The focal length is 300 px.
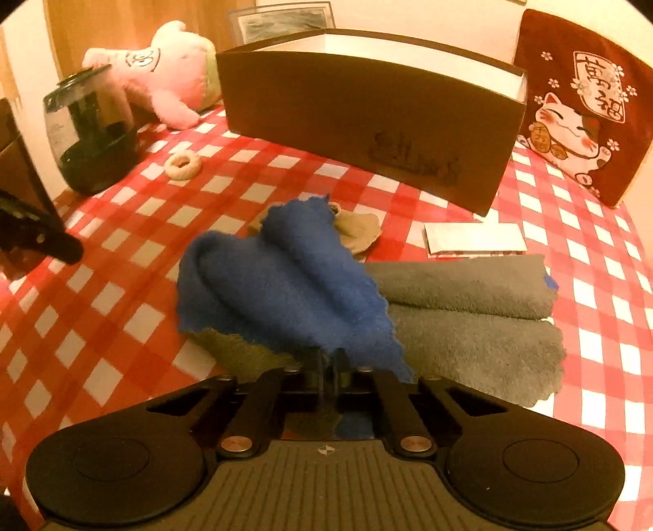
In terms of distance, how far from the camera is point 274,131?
12.73 inches

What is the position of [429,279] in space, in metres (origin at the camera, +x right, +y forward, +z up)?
(0.065, 0.187, 0.002)

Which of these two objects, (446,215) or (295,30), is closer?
(446,215)

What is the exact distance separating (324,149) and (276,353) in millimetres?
232

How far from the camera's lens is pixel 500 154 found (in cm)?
20.0

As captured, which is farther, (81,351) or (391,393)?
(81,351)

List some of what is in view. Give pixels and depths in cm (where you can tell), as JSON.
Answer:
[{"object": "folded grey towel", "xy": [469, 310], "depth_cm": 17.9}, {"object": "olive cloth", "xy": [245, 351], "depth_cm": 16.2}, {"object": "crumpled blue cloth", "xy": [285, 282], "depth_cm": 17.2}, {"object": "red checked tablecloth", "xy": [122, 286], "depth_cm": 21.1}, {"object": "white card", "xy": [473, 239], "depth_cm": 22.2}, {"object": "red cat cushion", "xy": [580, 106]}]

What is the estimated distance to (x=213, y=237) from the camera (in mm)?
196

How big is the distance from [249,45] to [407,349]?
404 millimetres

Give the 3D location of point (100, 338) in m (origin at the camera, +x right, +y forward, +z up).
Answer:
(-0.170, 0.180, -0.042)

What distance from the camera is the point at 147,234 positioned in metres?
0.25

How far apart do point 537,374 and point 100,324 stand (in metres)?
0.31

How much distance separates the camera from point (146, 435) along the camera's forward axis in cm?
5.3

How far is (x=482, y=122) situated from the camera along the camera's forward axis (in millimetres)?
190

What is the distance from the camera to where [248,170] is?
11.95 inches

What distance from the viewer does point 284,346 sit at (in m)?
0.16

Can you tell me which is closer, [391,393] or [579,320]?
[391,393]

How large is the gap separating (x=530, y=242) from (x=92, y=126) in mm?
483
